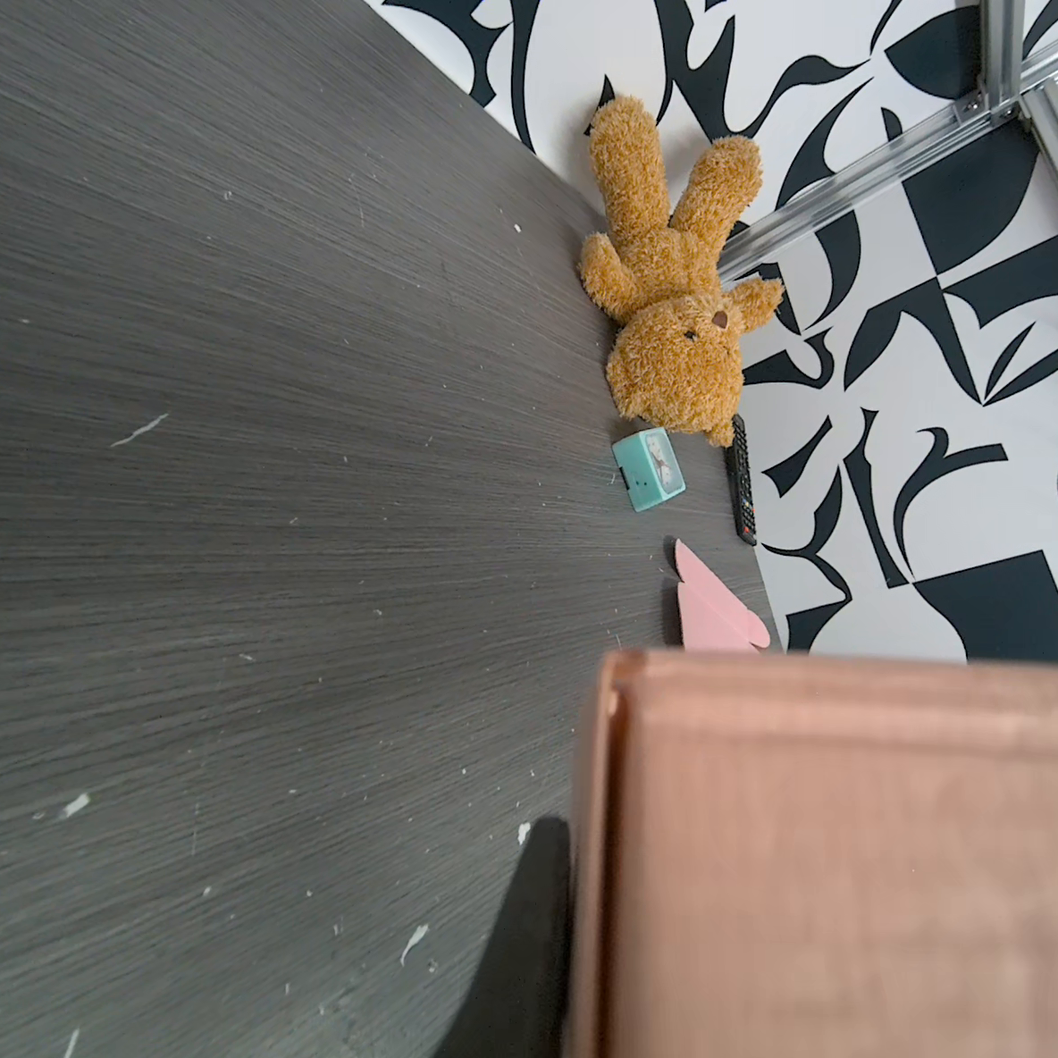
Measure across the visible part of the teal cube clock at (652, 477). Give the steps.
Actual span ≈ 5.8 cm
Edge pixels: (636, 433), (661, 501)
Span in the image = √((661 - 636)² + (501 - 433)²) = 72 px
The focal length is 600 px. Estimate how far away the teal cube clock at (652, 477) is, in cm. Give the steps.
Distance from the camera = focal length · actual span / span in the image = 600 · 5.8 / 72 = 48.3 cm
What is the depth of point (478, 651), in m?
0.322
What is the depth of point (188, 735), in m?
0.201
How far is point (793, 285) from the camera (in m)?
0.833
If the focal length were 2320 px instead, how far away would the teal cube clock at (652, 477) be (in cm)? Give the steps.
Distance from the camera = focal length · actual span / span in the image = 2320 · 5.8 / 72 = 186.9 cm
